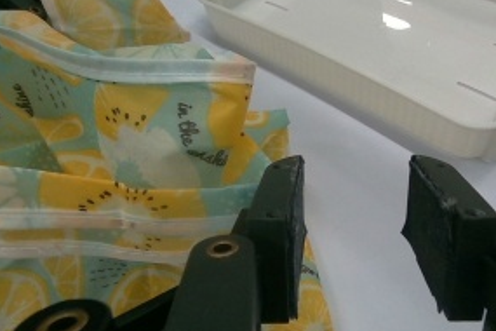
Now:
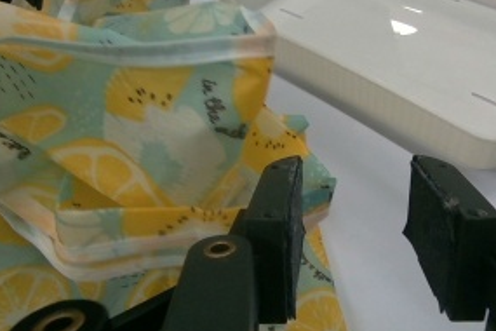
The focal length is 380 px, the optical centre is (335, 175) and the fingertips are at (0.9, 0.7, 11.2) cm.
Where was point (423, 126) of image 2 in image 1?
[408, 115]
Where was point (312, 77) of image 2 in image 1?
[296, 69]
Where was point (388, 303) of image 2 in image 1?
[375, 296]
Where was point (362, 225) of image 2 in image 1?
[347, 217]
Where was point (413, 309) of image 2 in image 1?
[401, 301]
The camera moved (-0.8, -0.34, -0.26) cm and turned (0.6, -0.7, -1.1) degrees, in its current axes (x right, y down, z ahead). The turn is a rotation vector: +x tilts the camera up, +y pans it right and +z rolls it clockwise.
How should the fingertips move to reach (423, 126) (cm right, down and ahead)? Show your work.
In image 1: (408, 115)
Lens distortion: small
Without the rotation = (408, 115) rotated by (-0.6, 0.7, 1.1) degrees = (414, 120)
Disparity in x = 414 - 423 = -9 px, too small to triangulate
Depth by eye ~ 27.1 cm
Right of the camera = (x - centre x) * depth / focal length = (423 - 335) * 27.1 / 380 = 6.3 cm
Down from the camera = (y - centre y) * depth / focal length = (126 - 175) * 27.1 / 380 = -3.5 cm
From the fingertips = (right, down, depth) - fingertips = (6.3, -3.5, 27.1) - (0.9, 0.7, 11.2) = (5.4, -4.2, 15.9) cm
Between the fingers? no
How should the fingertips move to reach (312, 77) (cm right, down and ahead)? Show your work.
In image 1: (296, 69)
Lens distortion: small
Without the rotation = (296, 69) rotated by (-0.6, 0.7, 1.1) degrees = (303, 73)
Disparity in x = 303 - 312 = -9 px, too small to triangulate
Depth by eye ~ 33.0 cm
Right of the camera = (x - centre x) * depth / focal length = (312 - 335) * 33.0 / 380 = -2.0 cm
Down from the camera = (y - centre y) * depth / focal length = (77 - 175) * 33.0 / 380 = -8.5 cm
From the fingertips = (right, down, depth) - fingertips = (-2.0, -8.5, 33.0) - (0.9, 0.7, 11.2) = (-2.9, -9.2, 21.8) cm
Between the fingers? no
